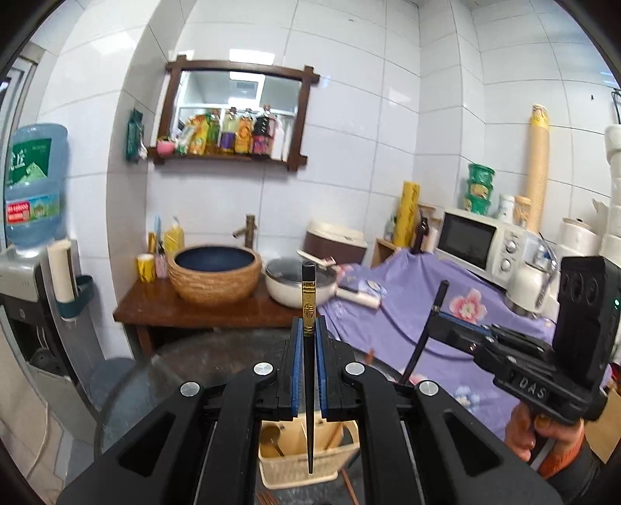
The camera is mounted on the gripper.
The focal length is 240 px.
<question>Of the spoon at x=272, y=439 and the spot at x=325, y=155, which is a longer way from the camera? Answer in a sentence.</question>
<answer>I'd go with the spot at x=325, y=155.</answer>
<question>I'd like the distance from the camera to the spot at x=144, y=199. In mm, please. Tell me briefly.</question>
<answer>911 mm, roughly.</answer>
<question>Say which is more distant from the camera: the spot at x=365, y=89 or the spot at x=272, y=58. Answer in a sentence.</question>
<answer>I think the spot at x=365, y=89.</answer>
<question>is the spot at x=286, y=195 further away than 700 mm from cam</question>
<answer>yes</answer>
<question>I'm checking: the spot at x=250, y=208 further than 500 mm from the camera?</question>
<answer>yes</answer>
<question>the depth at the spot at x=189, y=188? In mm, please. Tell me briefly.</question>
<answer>998 mm from the camera.</answer>
